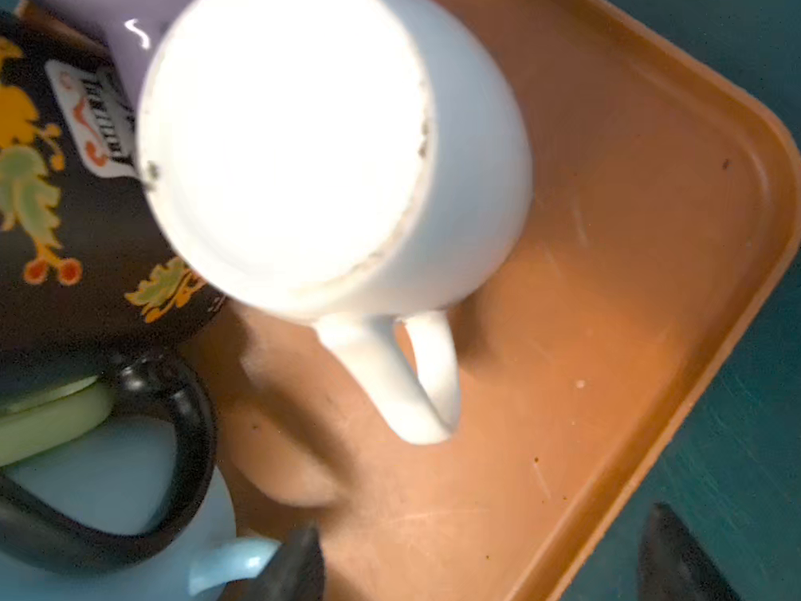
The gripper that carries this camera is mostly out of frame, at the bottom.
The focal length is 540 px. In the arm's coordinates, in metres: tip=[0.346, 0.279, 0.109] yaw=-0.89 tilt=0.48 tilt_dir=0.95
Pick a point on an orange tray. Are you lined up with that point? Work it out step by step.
Orange tray: pixel (598, 332)
Where the gripper would land: (493, 405)
Gap right in the image ~ 0.036 m
Gap up in the image ~ 0.025 m
Image right, in the arm's axes = (cos(yaw), sin(yaw)) = (cos(-0.89), sin(-0.89)) = (0.629, -0.777)
Image up, in the arm's axes = (-sin(yaw), cos(yaw)) = (0.777, 0.629)
Move = gap right * image right + gap up * image up = 0.036 * (0.629, -0.777) + 0.025 * (0.777, 0.629) = (0.042, -0.012) m
Target = tip + move = (0.346, 0.279) + (0.042, -0.012) = (0.388, 0.267) m
Distance to move = sqrt(0.042**2 + (-0.012)**2) = 0.044 m
Lined up (within 0.02 m)? 0.044 >= 0.02, so no
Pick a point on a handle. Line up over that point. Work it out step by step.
Handle: pixel (413, 395)
Where the gripper would land: (493, 405)
Gap right in the image ~ -0.015 m
Gap up in the image ~ 0.018 m
Image right, in the arm's axes = (cos(yaw), sin(yaw)) = (cos(-0.89), sin(-0.89)) = (0.629, -0.777)
Image up, in the arm's axes = (-sin(yaw), cos(yaw)) = (0.777, 0.629)
Move = gap right * image right + gap up * image up = -0.015 * (0.629, -0.777) + 0.018 * (0.777, 0.629) = (0.005, 0.023) m
Target = tip + move = (0.346, 0.279) + (0.005, 0.023) = (0.351, 0.302) m
Distance to move = sqrt(0.005**2 + 0.023**2) = 0.024 m
Lined up before moving (within 0.02 m)? 0.024 >= 0.02, so no
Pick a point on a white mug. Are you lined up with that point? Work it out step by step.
White mug: pixel (338, 156)
Where the gripper would land: (493, 405)
Gap right in the image ~ -0.018 m
Gap up in the image ~ 0.065 m
Image right, in the arm's axes = (cos(yaw), sin(yaw)) = (cos(-0.89), sin(-0.89)) = (0.629, -0.777)
Image up, in the arm's axes = (-sin(yaw), cos(yaw)) = (0.777, 0.629)
Move = gap right * image right + gap up * image up = -0.018 * (0.629, -0.777) + 0.065 * (0.777, 0.629) = (0.039, 0.055) m
Target = tip + move = (0.346, 0.279) + (0.039, 0.055) = (0.385, 0.334) m
Distance to move = sqrt(0.039**2 + 0.055**2) = 0.067 m
Lined up (within 0.02 m)? 0.067 >= 0.02, so no
